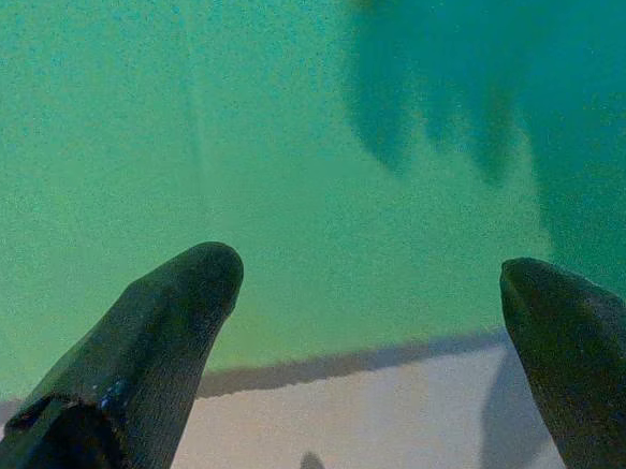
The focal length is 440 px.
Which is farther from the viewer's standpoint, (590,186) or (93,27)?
(590,186)

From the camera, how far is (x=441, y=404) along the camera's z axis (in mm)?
311

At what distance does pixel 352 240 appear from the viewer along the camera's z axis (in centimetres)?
18.5

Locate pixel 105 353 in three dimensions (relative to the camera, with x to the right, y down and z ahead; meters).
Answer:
(-0.029, 0.017, 0.063)

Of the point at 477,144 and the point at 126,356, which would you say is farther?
the point at 477,144

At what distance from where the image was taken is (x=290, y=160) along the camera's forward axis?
0.157 meters

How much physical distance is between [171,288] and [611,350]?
0.231ft

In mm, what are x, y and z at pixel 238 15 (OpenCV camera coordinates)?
(-22, -64, 127)

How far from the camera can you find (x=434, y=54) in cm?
14.4

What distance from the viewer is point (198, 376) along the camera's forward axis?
0.279 ft

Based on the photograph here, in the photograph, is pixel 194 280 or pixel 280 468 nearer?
pixel 194 280

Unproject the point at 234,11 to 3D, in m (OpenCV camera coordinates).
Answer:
(-0.023, -0.065, 0.126)

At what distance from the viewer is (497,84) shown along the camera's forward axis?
15.4cm

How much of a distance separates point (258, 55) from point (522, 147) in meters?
0.110

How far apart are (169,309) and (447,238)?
14.9 centimetres

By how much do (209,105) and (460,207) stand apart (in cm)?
11.0

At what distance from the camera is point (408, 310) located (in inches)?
8.70

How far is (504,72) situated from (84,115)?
140 mm

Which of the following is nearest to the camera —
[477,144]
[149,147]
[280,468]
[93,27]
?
[93,27]

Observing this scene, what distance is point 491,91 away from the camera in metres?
0.155

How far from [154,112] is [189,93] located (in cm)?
1.3

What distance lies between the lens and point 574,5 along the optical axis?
0.465 ft

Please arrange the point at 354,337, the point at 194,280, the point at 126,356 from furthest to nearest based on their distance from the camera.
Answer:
1. the point at 354,337
2. the point at 194,280
3. the point at 126,356
